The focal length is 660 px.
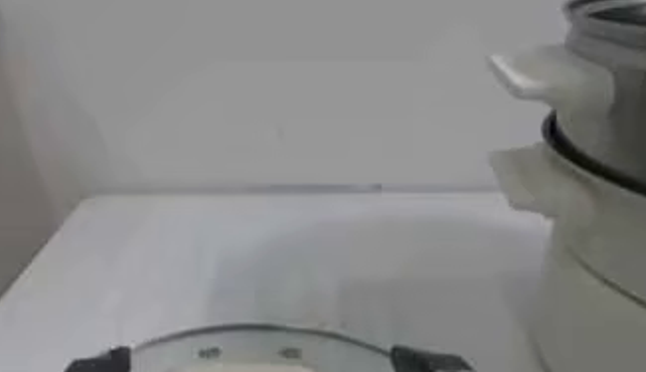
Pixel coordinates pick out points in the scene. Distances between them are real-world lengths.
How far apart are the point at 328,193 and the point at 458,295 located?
0.731 feet

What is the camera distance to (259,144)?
696 millimetres

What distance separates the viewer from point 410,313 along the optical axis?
49.4cm

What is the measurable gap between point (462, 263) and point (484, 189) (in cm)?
17.0

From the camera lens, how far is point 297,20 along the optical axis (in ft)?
2.150

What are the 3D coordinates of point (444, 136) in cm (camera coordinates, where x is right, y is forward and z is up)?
(12.1, 69.8, 5.0)

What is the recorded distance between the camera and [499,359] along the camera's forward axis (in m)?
0.445

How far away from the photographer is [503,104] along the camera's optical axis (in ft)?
2.255

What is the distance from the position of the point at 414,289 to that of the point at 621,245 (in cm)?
20.9

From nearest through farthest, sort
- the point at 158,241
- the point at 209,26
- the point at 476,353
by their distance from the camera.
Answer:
the point at 476,353, the point at 158,241, the point at 209,26

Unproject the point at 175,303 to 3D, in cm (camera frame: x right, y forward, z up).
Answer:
(-11.6, 49.9, -9.2)

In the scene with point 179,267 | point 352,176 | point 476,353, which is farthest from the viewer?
point 352,176

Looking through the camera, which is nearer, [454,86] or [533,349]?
[533,349]

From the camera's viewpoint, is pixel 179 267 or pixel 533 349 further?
pixel 179 267

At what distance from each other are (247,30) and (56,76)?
21.0cm

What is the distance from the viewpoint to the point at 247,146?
697mm

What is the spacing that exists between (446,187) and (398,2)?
197mm

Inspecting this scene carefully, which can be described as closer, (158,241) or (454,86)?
(158,241)

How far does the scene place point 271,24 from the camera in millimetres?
656

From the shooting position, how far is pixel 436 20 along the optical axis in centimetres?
65.8

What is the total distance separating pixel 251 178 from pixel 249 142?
40mm

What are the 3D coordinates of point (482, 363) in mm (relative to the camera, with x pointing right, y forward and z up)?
(101, 440, -115)

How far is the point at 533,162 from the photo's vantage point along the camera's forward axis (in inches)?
15.26
